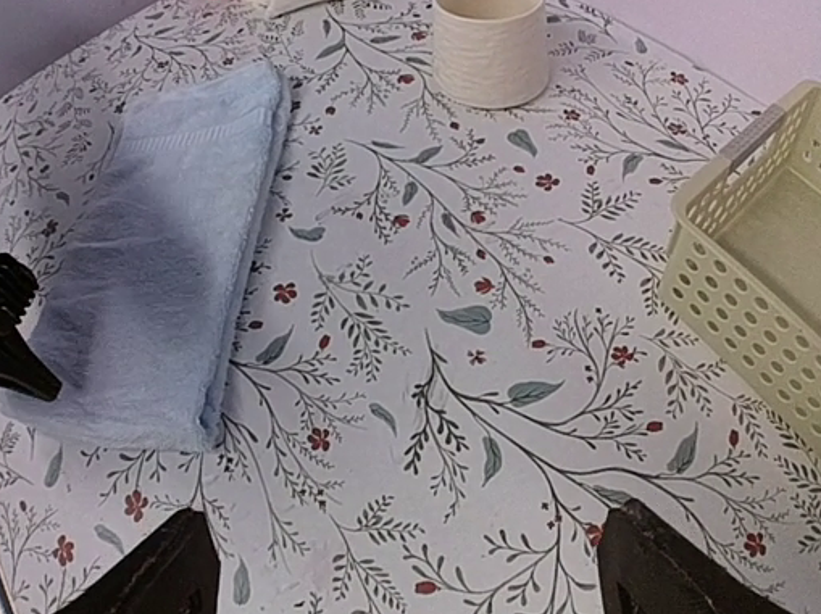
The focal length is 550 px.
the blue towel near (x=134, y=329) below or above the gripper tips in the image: Above.
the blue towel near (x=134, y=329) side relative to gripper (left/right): Left.
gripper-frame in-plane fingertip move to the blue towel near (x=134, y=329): Left by 18.2 cm, down by 10.4 cm.
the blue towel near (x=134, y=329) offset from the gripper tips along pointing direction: 22.9 cm.
